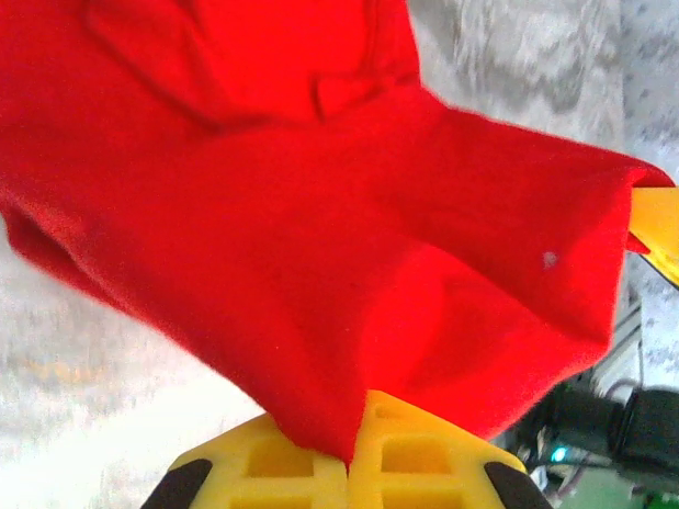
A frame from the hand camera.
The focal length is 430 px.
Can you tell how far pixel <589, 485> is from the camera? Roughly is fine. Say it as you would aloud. fifty-six centimetres
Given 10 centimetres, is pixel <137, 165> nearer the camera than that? no
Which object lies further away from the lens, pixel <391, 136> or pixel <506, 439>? pixel <506, 439>
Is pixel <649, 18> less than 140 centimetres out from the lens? yes
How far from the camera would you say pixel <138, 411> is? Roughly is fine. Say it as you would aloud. twenty centimetres
